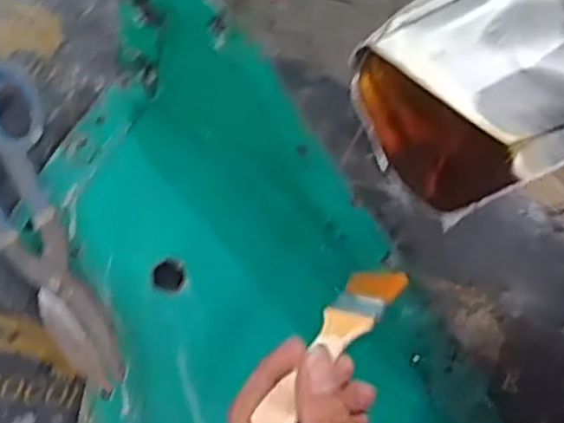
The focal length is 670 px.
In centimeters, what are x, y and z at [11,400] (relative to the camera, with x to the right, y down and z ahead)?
(-18.1, 12.7, 43.6)

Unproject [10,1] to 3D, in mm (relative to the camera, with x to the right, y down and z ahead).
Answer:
(-229, -178, 528)

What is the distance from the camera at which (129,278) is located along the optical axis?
0.47m

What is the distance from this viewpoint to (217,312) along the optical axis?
1.586 feet

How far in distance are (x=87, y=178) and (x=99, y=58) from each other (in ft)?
0.36

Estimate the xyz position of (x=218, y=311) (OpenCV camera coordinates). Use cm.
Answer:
(-4.7, 7.0, 48.4)

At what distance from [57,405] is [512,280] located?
0.34 metres

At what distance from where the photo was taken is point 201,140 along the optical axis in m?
0.52

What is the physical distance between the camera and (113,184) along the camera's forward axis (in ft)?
1.61

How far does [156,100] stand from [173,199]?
3.09 inches

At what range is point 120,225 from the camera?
1.589 feet

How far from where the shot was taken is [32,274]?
0.44 m

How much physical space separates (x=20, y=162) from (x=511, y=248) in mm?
371

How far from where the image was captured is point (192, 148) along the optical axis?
0.52 meters

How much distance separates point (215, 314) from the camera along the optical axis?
0.48 meters

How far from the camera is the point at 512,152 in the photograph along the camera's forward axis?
1.616 ft
